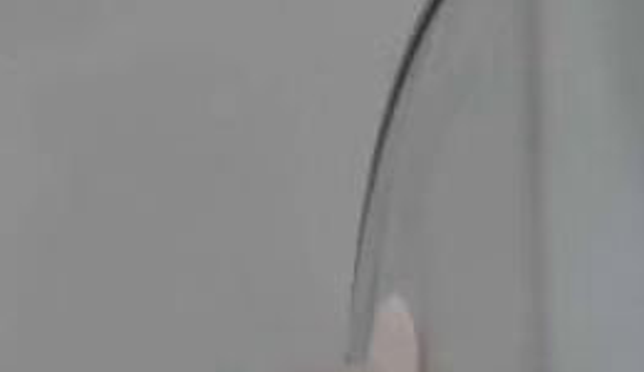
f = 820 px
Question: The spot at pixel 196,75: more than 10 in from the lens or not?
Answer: Yes.

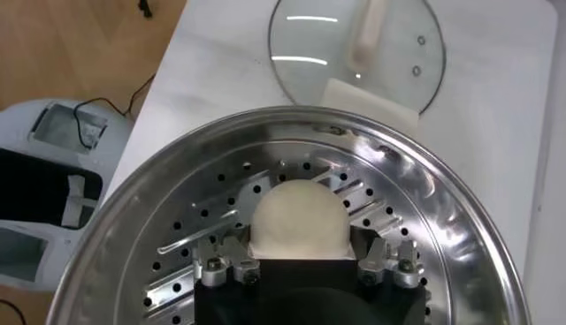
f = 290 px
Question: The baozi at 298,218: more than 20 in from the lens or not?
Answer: No.

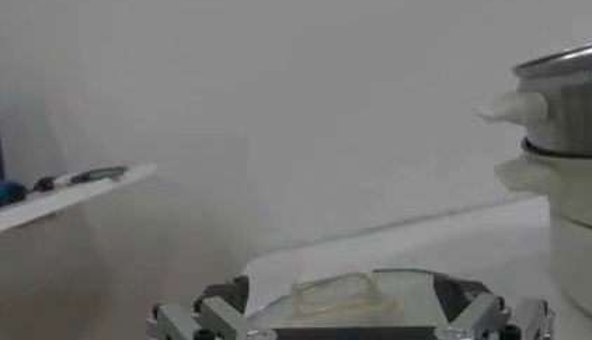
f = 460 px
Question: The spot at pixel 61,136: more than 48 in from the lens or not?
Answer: No.

